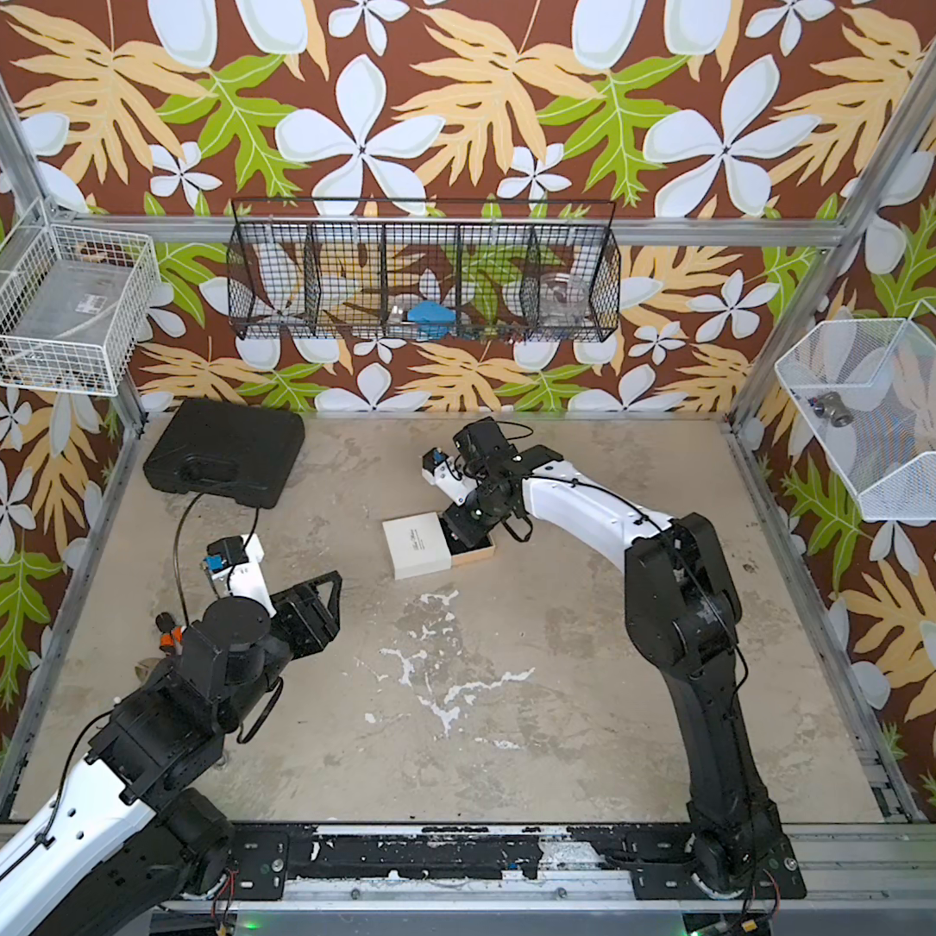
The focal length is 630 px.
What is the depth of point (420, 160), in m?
0.885
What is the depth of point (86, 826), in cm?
47.0
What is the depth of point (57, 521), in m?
1.004
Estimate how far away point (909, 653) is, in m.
0.840
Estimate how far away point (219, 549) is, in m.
0.633
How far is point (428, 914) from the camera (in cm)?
72.7
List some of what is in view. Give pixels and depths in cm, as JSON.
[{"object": "white sleeve jewelry box", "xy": [417, 543], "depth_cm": 100.7}, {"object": "black lined tan drawer", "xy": [482, 548], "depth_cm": 100.8}, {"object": "orange handled pliers", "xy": [168, 633], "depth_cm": 93.3}, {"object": "small metal object in basket", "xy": [830, 405], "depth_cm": 87.3}, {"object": "blue object in basket", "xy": [432, 318], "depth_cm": 95.6}, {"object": "white wire basket", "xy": [63, 304], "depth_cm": 86.8}]
